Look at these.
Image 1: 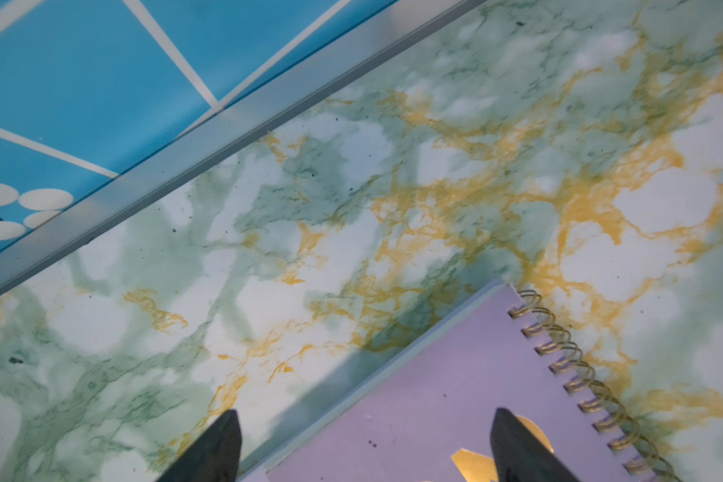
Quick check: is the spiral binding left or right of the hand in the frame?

Right.

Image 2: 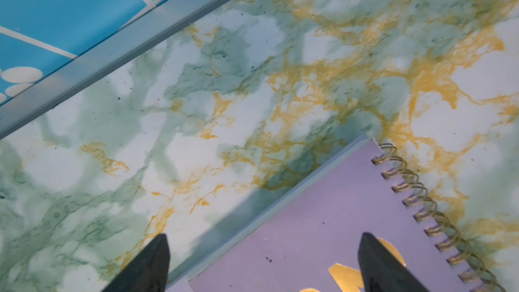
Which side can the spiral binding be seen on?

Right.

